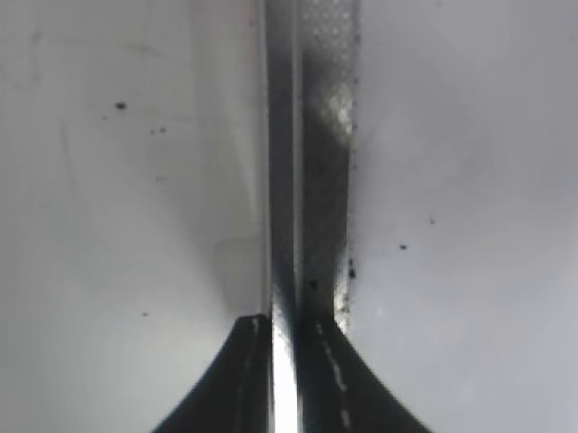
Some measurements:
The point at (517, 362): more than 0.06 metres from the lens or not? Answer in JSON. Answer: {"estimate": true}
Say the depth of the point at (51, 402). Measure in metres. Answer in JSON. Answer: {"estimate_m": 0.136}
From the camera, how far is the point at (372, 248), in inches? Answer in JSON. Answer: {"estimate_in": 4.7}
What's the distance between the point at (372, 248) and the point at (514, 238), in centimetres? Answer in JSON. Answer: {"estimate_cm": 3.0}
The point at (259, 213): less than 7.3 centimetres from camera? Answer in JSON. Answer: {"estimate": false}
